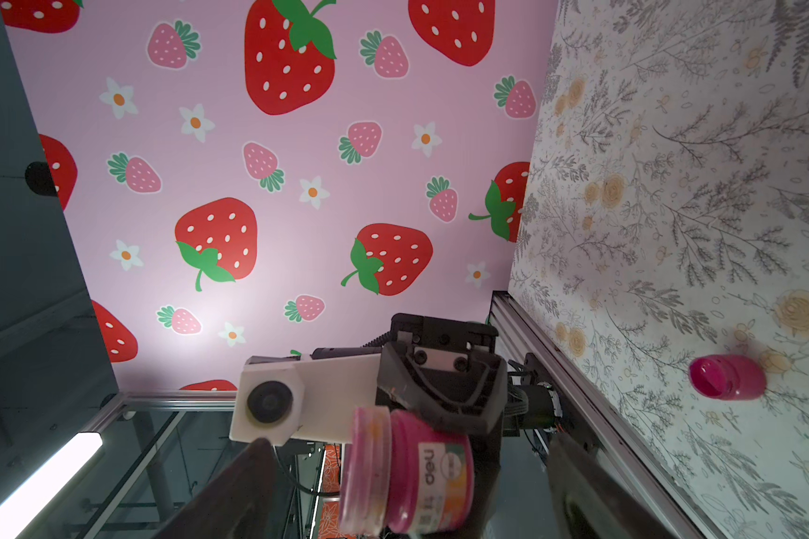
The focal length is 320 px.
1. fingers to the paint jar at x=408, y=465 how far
0.5 centimeters.
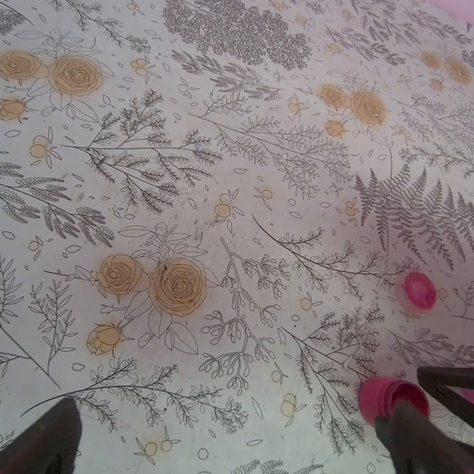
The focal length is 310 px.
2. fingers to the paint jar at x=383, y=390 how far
14.9 centimeters.
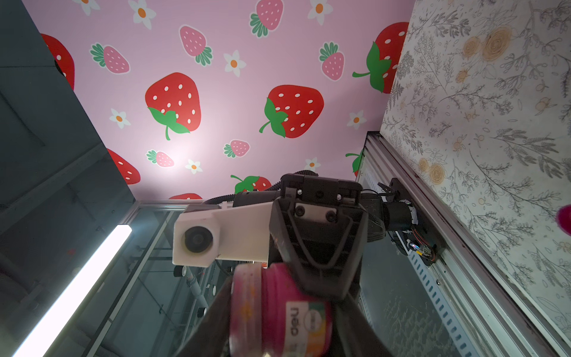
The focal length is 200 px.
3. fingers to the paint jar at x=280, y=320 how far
2.5 centimeters.
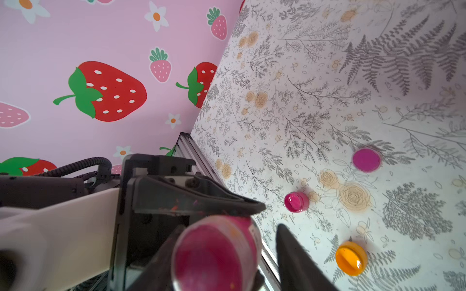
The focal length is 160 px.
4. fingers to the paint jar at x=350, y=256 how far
23.0 centimeters.
